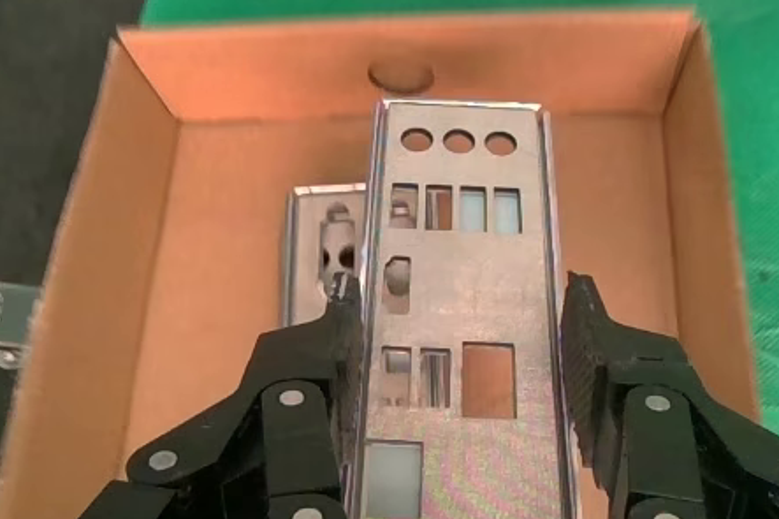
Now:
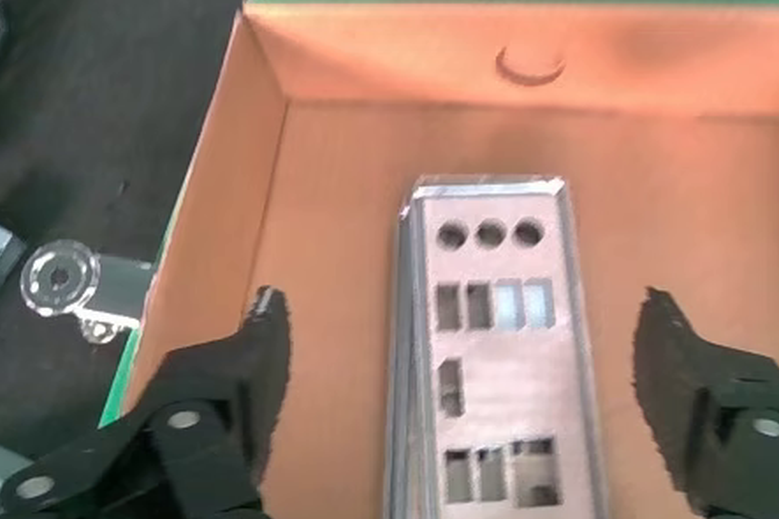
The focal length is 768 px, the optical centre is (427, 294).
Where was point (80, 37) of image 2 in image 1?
out of view
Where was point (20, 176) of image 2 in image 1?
out of view
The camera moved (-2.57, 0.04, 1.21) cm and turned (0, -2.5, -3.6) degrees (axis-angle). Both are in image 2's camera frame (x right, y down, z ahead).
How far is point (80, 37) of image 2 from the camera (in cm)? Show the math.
In image 1: out of view, so can't triangulate
Depth ~ 39.9 cm
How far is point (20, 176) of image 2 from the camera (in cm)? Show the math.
In image 1: out of view, so can't triangulate
Depth ~ 36.9 cm
